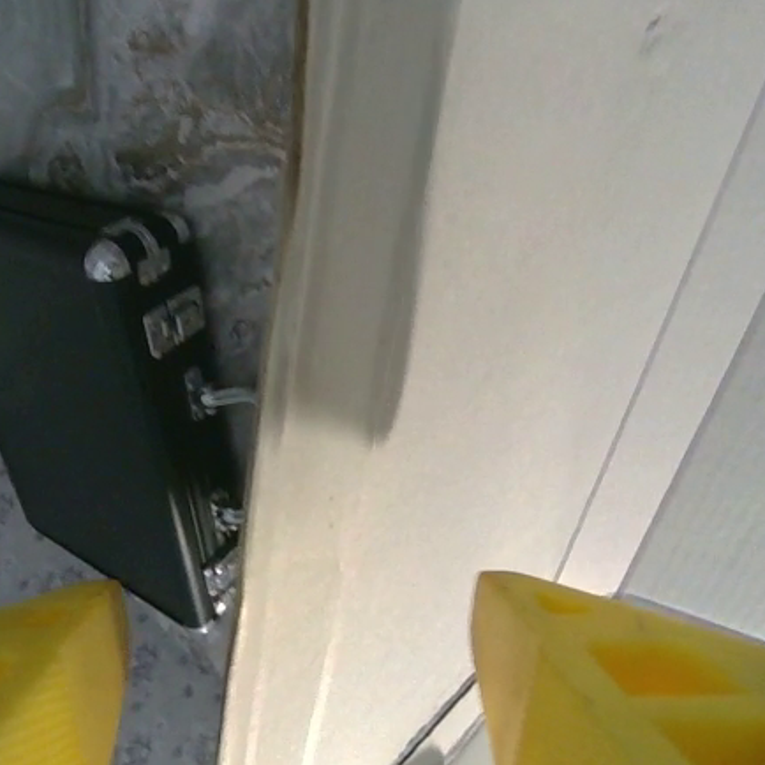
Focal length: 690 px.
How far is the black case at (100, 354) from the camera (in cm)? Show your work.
Physical size ≈ 32.1 cm
Edge pixels: (32, 188), (213, 630)
Apparent size = √((213 − 32)² + (630 − 188)²) = 478 px
Distance from the camera = focal length × physical size / apparent size = 690 × 32.1 / 478 = 46.3 cm
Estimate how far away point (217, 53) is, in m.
0.31
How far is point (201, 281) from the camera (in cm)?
39.0
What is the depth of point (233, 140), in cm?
32.8
